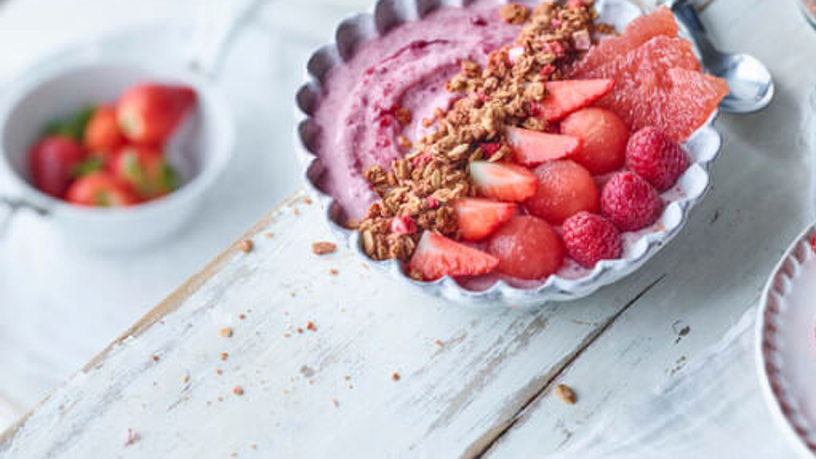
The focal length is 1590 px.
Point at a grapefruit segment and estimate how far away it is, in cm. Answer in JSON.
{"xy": [653, 77], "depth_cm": 63.2}
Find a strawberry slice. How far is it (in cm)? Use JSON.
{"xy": [448, 258], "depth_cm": 58.7}
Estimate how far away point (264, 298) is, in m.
0.637
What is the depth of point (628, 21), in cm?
66.7
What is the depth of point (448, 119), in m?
0.628
